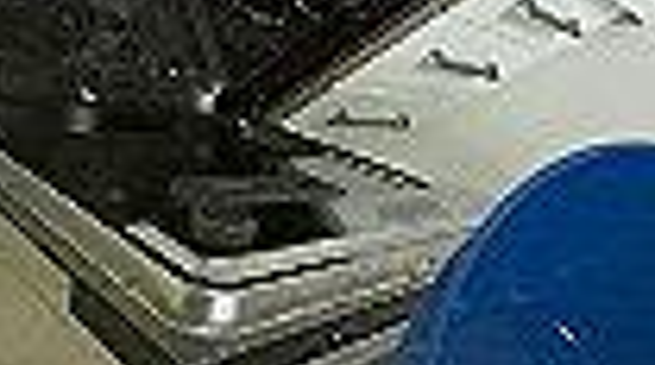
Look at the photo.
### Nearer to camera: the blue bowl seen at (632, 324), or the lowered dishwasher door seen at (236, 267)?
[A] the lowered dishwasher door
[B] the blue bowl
B

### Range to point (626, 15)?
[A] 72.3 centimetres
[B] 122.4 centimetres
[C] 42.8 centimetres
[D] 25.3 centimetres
B

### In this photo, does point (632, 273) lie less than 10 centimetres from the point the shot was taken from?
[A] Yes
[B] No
B

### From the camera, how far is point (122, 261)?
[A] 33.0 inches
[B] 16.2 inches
B

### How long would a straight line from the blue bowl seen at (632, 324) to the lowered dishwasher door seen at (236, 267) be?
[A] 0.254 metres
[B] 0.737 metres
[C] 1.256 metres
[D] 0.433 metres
A

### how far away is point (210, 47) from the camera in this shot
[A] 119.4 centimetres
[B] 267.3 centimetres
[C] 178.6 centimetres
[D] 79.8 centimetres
A

